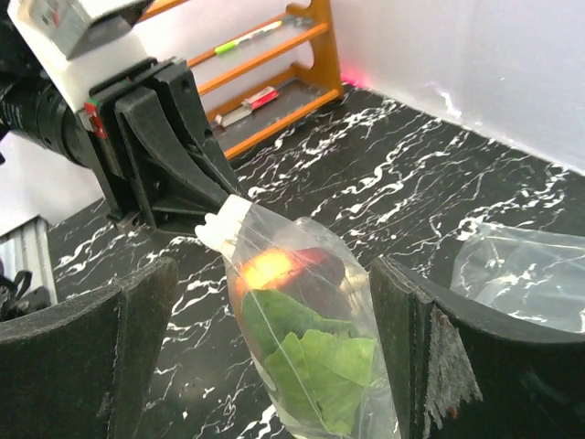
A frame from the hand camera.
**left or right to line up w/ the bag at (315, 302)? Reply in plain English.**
In this image, the bag at (315, 302) sits on the gripper's right.

